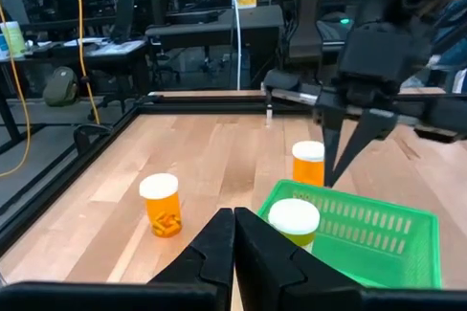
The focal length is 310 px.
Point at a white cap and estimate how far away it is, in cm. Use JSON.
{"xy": [294, 216], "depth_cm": 28.6}
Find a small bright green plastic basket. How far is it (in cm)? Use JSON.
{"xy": [377, 240], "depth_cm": 32.8}
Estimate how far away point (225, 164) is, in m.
0.52
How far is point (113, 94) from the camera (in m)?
2.94
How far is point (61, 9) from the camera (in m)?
3.25
